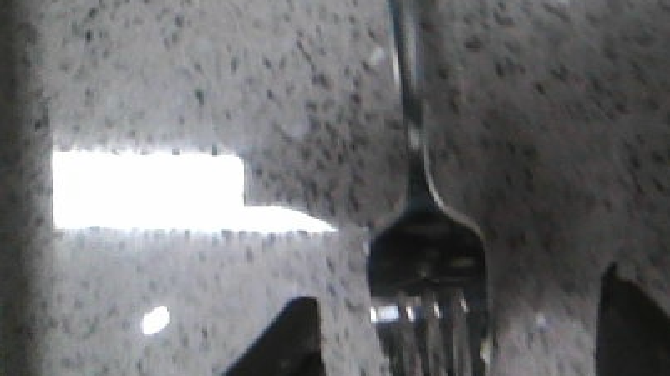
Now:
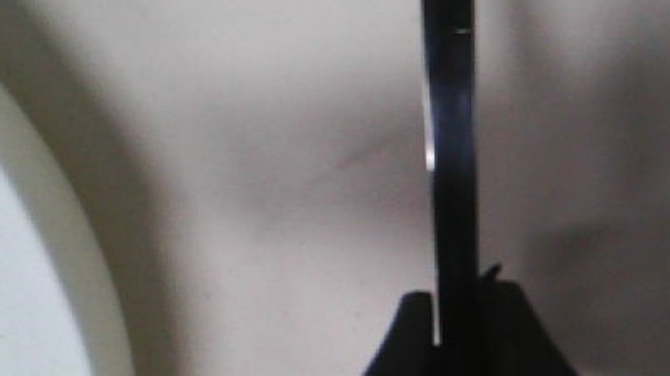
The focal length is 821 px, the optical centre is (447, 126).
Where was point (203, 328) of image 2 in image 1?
out of view
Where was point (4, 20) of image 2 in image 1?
out of view
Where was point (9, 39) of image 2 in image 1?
out of view
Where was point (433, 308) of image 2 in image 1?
on the gripper
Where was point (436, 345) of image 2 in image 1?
on the gripper
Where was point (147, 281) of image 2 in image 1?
out of view
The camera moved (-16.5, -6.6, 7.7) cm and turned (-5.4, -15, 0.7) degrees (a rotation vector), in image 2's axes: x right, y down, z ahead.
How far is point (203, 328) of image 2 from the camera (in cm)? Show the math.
Same point in image 1: out of view, so can't triangulate
Depth ≈ 14.6 cm
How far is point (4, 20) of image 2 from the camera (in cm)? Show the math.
Same point in image 1: out of view, so can't triangulate
Depth ≈ 14.1 cm
